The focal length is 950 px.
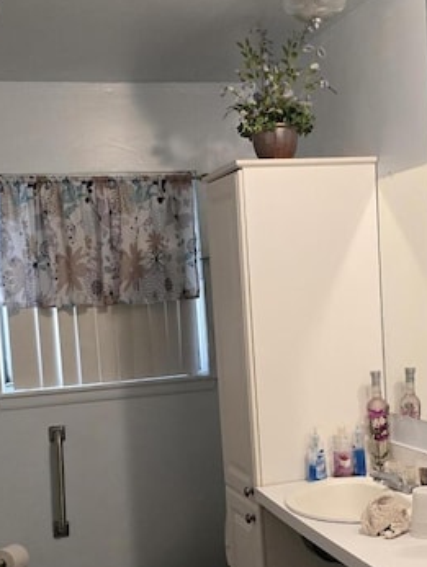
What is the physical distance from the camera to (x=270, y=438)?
3.08 m

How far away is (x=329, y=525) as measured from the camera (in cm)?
259

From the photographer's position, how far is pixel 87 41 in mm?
3432

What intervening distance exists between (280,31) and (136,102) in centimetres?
79

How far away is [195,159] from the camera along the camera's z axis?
4109mm

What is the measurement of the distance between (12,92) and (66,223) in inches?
21.7

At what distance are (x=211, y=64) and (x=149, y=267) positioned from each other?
2.80 ft

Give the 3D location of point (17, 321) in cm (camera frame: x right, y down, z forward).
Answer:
(-80, 16, 392)

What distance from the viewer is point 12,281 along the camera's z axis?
3852 millimetres

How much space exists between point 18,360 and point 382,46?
1894mm

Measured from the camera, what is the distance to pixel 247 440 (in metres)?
3.12

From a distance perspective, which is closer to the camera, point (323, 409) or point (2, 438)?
point (323, 409)

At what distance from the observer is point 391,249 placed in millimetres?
3124

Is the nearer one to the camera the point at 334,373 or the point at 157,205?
the point at 334,373

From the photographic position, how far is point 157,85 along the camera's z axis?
406 centimetres

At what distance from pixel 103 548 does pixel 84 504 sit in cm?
21

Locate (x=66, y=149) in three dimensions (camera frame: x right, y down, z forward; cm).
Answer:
(-59, -54, 396)

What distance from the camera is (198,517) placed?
4.07 m

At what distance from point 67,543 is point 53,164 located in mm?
1561

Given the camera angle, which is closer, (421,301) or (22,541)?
(421,301)

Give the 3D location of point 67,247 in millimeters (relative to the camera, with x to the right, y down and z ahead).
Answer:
(-587, -139, 3924)
